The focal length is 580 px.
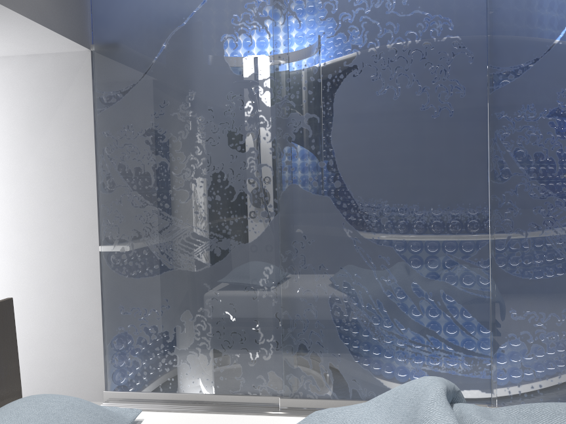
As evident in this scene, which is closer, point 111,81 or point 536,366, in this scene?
point 536,366

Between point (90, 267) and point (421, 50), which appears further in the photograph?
point (90, 267)

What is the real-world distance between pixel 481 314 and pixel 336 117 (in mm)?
1240

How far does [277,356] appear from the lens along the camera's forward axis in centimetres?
314

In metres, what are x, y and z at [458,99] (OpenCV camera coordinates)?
(0.88, -0.56, 2.91)

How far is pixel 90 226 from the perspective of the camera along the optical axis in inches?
130

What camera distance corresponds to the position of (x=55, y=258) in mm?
3345

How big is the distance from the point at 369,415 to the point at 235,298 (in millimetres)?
1412

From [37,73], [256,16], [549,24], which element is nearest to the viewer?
[549,24]

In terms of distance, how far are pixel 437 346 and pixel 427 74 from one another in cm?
139

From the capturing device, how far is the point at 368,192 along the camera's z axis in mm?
2999

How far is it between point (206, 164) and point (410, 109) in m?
1.12

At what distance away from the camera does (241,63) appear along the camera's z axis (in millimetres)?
3098

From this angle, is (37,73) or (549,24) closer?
(549,24)

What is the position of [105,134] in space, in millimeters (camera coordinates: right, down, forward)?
(-989, -434, 3236)

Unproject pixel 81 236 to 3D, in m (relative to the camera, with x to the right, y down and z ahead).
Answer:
(-1.15, 0.14, 3.31)

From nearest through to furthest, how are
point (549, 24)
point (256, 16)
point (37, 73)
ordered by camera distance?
1. point (549, 24)
2. point (256, 16)
3. point (37, 73)

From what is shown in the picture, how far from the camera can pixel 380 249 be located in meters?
3.00

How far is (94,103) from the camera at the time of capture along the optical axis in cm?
328

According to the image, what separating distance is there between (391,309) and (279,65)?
1402 mm

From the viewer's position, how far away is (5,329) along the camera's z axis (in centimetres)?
210

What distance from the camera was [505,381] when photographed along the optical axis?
2913 millimetres

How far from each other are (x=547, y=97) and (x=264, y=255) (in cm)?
162
